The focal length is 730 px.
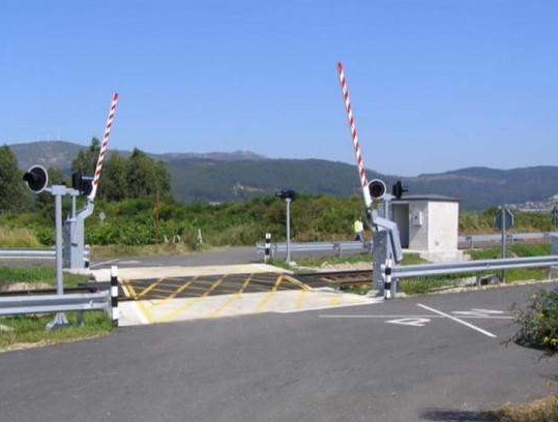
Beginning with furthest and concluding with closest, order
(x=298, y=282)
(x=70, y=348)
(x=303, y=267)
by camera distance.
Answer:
(x=303, y=267), (x=298, y=282), (x=70, y=348)

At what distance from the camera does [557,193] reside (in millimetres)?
73366

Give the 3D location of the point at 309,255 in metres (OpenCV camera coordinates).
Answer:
(1.34, 2.00, 32.38)

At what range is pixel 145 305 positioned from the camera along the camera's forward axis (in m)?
16.0

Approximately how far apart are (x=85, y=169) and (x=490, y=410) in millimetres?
72119

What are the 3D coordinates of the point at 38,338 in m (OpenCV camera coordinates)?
(-3.85, 2.05, 11.63)

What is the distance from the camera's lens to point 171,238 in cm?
3814

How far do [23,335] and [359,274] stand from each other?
13590 millimetres

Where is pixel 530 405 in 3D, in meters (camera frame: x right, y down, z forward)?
(2.44, 1.89, 7.13)

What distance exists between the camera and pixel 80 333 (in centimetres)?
1211

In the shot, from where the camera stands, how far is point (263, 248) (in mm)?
29124

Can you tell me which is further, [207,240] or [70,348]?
[207,240]

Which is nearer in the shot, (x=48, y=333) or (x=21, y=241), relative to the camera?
(x=48, y=333)

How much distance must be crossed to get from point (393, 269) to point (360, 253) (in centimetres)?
1573

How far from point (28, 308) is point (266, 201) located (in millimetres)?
45474

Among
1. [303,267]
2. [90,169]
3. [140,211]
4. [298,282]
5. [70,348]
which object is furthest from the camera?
[90,169]

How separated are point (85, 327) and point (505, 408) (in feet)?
25.7

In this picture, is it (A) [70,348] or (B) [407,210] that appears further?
(B) [407,210]

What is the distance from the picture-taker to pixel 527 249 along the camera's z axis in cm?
3593

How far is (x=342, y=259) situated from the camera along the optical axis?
94.4 ft

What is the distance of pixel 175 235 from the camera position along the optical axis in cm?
3936

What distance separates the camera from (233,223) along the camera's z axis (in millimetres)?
48610

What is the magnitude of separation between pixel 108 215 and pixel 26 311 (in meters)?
41.9
